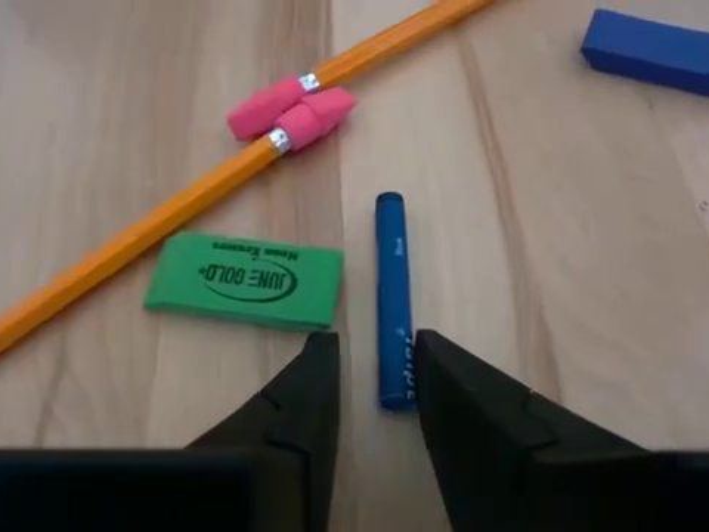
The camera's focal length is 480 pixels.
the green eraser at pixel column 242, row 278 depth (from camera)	11 cm.
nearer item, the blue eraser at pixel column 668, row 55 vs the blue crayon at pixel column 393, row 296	The blue crayon.
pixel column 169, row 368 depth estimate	10 cm.
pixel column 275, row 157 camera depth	13 cm.
